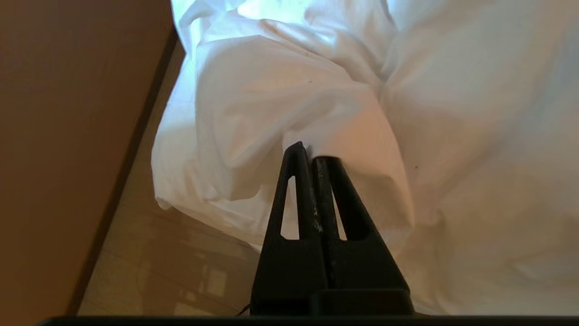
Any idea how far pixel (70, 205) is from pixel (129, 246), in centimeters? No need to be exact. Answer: roughly 29 cm
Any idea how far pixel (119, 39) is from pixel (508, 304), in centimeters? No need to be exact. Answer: roughly 128 cm
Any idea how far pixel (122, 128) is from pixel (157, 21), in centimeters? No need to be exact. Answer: roughly 45 cm
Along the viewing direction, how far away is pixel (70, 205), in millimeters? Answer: roughly 1041 mm
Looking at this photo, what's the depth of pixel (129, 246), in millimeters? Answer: roughly 1225 mm
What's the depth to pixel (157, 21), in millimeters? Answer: roughly 1174 mm
